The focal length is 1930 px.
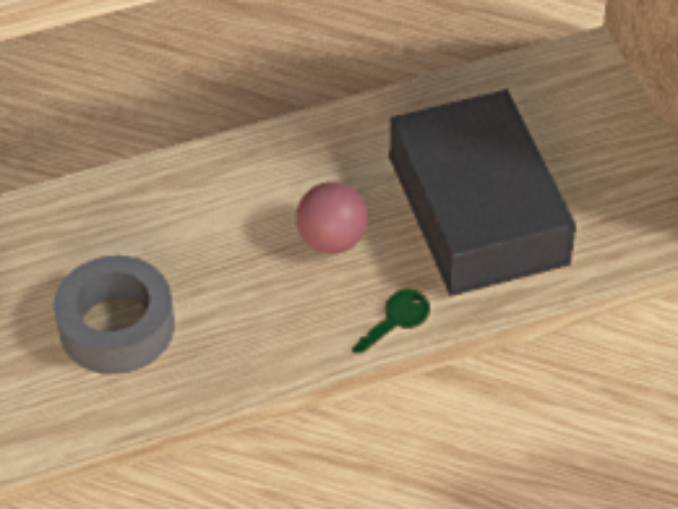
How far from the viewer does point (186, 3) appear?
0.99 m

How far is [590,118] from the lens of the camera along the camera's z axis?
924 millimetres

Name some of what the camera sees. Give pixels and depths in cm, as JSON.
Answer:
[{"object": "key", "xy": [400, 317], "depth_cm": 84.9}]

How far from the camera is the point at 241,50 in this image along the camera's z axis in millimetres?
972

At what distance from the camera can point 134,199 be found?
35.27 inches

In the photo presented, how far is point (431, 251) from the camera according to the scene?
2.859ft

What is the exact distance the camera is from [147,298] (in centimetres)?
84.9
